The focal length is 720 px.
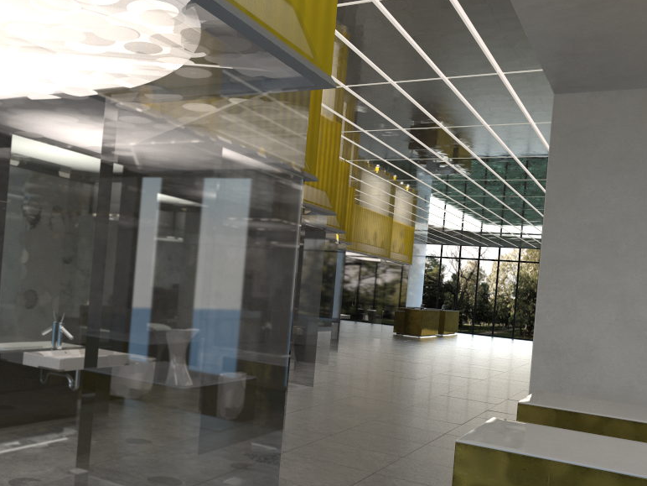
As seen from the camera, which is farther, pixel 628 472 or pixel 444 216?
pixel 444 216

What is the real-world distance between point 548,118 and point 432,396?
6.32 m

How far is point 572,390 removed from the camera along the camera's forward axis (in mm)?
11254

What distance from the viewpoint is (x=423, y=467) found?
9.76 meters

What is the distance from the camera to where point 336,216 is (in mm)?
20938

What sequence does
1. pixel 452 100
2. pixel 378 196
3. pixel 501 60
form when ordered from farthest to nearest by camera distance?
pixel 378 196 → pixel 452 100 → pixel 501 60

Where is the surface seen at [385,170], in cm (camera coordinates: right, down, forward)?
(176, -215, 2266)

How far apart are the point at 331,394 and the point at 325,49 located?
10.6 m

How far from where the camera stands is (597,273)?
11290mm

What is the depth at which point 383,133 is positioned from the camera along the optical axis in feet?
57.3

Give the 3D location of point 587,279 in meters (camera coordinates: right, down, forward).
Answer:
(3.65, 0.54, 11.33)

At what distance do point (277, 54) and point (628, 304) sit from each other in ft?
25.2

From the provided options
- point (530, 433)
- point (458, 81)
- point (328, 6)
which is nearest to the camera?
point (328, 6)

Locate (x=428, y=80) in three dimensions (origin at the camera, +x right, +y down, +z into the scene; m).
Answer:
(1.72, -2.75, 13.04)

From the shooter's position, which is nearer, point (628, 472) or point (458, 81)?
point (628, 472)

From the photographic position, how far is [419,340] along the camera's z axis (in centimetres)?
3808

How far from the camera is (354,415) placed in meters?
13.1

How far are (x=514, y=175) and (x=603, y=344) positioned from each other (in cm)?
1169

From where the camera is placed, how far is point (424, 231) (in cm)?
4268

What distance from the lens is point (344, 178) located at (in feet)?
70.2

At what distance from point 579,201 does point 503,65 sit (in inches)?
96.1

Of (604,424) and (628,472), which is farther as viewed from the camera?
(604,424)

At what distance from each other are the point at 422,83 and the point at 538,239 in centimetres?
3165
